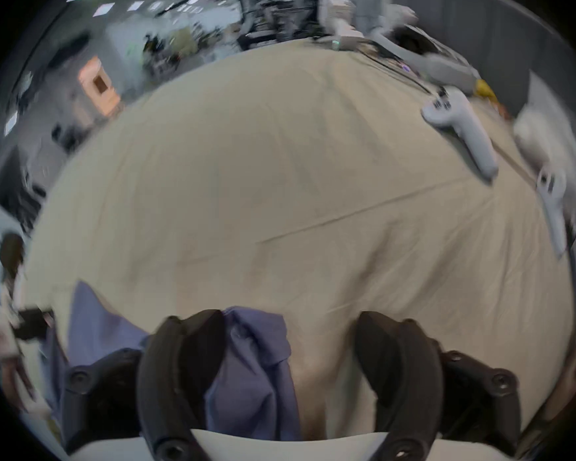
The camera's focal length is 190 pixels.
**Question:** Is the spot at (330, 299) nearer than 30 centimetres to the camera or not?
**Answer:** Yes.

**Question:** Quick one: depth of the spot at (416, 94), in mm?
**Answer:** Approximately 173 millimetres.

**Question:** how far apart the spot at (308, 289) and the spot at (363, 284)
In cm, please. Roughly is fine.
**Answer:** Approximately 3 centimetres.

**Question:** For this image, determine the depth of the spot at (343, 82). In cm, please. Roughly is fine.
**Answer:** Approximately 19 centimetres.

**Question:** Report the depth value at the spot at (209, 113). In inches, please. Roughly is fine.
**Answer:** Approximately 7 inches.

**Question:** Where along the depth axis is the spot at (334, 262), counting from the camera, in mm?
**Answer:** Approximately 104 millimetres.

